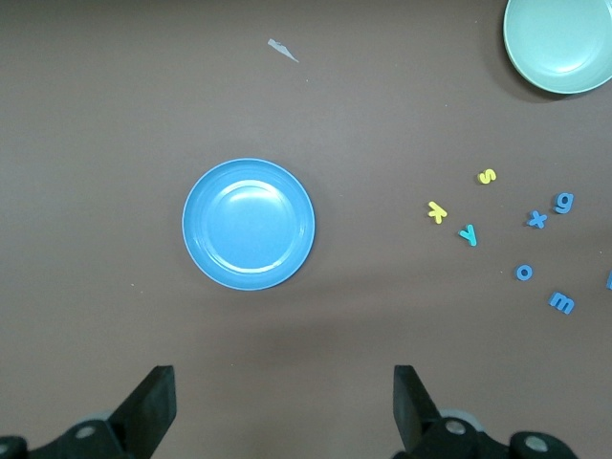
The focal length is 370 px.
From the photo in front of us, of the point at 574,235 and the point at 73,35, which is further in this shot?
the point at 574,235

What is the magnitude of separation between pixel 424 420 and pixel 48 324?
65.6 centimetres

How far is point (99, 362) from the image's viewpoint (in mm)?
590

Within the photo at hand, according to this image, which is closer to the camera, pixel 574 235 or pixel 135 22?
pixel 135 22

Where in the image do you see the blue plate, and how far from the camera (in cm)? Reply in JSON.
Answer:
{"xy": [249, 223], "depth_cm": 56.9}

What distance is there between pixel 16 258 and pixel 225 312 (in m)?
0.335

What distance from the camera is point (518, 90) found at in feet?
1.857

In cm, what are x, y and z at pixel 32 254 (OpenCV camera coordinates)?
(-43.1, 3.3, 57.4)

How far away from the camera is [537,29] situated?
555 mm

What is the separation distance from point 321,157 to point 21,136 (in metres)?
0.458

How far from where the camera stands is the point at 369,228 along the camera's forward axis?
1.902ft

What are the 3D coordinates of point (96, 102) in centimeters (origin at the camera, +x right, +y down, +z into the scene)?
(-32.2, -19.8, 55.6)

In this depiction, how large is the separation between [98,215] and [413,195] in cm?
49.1

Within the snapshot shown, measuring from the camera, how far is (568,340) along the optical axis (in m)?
0.600

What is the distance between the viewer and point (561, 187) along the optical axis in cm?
58.0

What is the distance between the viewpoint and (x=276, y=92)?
56.0 cm

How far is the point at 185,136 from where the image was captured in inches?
22.15
